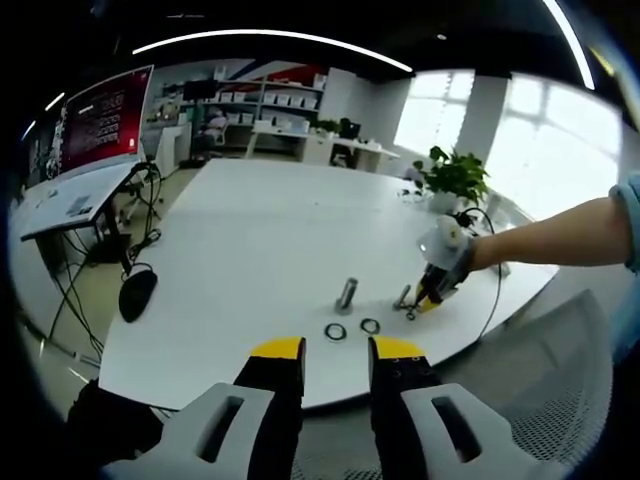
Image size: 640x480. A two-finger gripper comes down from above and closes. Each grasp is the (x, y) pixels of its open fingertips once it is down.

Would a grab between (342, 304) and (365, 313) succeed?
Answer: No

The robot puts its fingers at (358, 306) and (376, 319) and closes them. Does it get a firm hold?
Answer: No

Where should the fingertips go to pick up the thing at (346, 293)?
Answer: [[337, 290], [358, 298]]

